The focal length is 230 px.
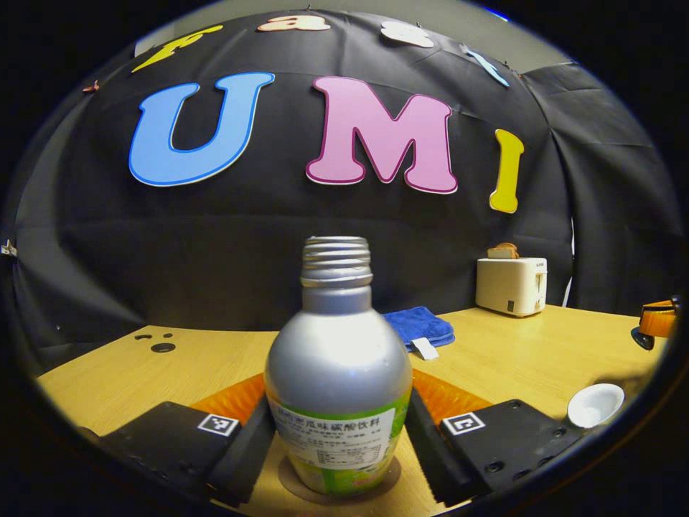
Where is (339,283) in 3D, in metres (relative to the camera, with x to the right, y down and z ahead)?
(-0.002, 0.011, 0.086)

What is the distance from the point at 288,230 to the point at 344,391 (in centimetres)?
36.9

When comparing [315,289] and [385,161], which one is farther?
[385,161]

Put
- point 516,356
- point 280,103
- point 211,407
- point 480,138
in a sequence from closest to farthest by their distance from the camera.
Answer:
point 211,407, point 516,356, point 280,103, point 480,138

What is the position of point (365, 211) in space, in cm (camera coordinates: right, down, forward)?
(4.1, -10.3, 43.3)

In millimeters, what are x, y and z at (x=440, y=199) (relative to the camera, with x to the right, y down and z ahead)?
(214, -148, 467)

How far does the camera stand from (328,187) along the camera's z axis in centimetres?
40.5

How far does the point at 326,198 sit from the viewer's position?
1.342 feet

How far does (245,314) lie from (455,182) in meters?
0.56

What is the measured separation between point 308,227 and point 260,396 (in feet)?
1.16

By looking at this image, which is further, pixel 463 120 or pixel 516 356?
pixel 463 120

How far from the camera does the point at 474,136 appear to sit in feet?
1.50

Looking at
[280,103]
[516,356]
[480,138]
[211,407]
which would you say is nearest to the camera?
[211,407]

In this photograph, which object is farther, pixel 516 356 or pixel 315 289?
pixel 516 356

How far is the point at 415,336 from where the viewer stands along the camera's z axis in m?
0.37

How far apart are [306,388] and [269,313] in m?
0.40

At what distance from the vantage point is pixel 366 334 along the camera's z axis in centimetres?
8.3

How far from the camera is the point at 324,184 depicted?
40.1cm

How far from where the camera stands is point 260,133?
35.4 cm

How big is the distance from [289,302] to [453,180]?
1.534ft

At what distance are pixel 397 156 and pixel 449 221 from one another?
0.21 m

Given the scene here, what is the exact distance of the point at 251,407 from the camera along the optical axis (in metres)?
0.08

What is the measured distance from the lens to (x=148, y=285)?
348mm
